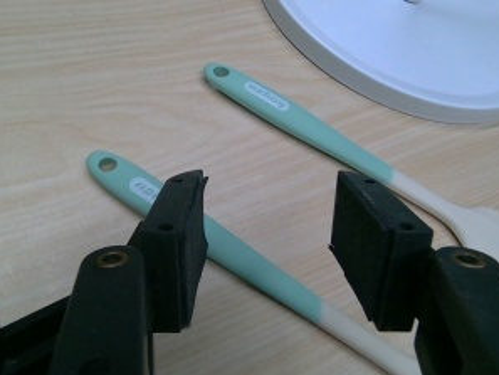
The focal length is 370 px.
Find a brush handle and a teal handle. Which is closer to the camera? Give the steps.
Brush handle: at (126, 180), depth ≈ 14.3 cm
Teal handle: at (269, 105), depth ≈ 17.7 cm
Comparison: 14.3 < 17.7
Closer: brush handle
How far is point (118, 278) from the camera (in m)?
0.068
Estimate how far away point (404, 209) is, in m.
0.086
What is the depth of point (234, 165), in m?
0.165
